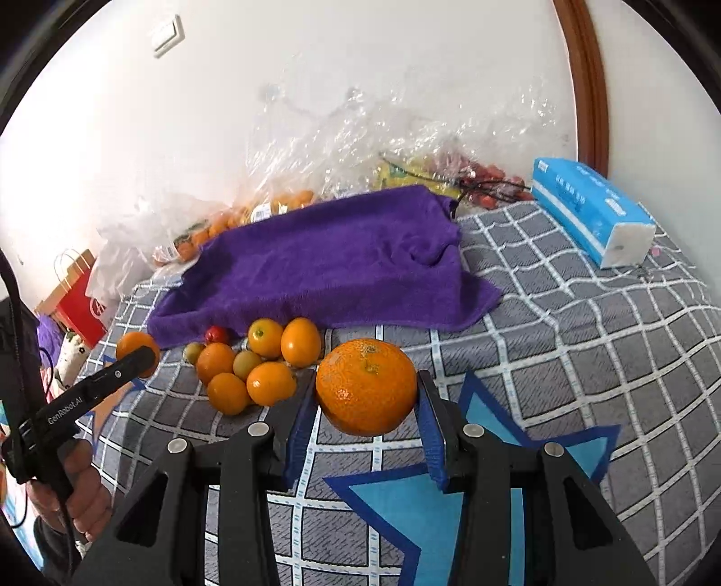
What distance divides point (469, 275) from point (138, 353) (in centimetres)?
28.7

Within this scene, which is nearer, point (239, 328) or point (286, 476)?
point (286, 476)

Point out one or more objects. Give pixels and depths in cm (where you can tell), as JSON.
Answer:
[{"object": "blue tissue pack", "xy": [590, 209], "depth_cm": 19.0}, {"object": "cloth", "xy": [586, 341], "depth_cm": 14.5}, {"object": "purple towel", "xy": [329, 265], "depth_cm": 30.5}, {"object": "red paper bag", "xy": [74, 301]}]

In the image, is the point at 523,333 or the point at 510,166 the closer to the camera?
the point at 523,333

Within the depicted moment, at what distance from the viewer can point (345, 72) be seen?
35.5 cm

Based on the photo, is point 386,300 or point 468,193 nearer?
point 386,300

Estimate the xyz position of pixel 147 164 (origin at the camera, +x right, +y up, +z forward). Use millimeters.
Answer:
(-522, 341, 444)

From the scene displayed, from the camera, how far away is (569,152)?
39.2 centimetres

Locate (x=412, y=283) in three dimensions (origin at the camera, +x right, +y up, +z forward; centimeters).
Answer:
(3.4, 1.7, 20.3)

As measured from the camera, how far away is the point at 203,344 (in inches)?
9.51

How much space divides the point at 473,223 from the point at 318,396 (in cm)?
28.1

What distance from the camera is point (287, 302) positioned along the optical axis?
0.224 meters

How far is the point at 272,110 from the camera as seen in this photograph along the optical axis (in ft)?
1.106

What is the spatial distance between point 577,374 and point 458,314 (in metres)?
0.098

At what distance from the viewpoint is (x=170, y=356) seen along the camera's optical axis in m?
0.258

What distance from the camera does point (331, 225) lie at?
0.376 meters

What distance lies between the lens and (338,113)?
0.392 m

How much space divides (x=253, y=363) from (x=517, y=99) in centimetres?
58.1
